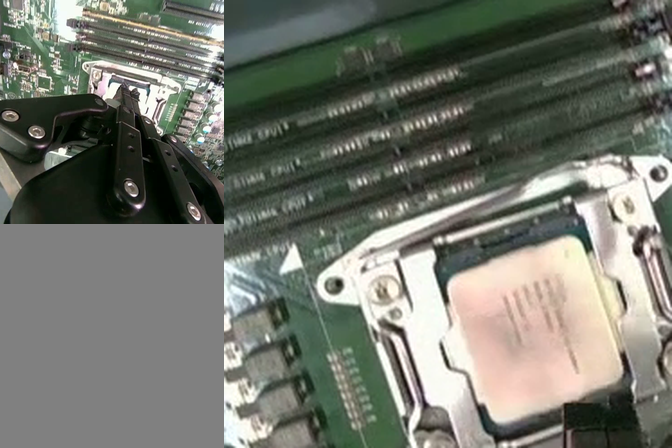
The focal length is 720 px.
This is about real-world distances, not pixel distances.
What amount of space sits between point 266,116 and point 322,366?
0.224 ft

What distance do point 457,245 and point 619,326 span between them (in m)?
0.05

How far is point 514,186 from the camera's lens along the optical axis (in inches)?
7.74

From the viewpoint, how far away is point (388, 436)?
204 mm

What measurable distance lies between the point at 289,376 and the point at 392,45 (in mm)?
92

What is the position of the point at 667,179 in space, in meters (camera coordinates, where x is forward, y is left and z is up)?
(0.197, -0.062, 0.013)

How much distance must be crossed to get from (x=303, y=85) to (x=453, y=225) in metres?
0.06

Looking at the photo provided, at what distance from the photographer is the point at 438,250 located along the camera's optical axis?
0.20 meters

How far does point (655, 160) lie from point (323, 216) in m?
0.09

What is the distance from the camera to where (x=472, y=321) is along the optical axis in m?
0.19

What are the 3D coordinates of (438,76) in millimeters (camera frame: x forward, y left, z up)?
(194, 2, 40)

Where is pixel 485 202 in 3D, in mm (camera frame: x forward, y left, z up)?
(197, -11, 6)

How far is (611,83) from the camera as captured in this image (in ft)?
0.63

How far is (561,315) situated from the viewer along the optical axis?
0.19m

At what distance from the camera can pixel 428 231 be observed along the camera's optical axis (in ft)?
0.64

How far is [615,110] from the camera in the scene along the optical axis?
0.19m

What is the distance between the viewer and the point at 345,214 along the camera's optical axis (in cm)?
19.9

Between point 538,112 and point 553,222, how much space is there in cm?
3.1
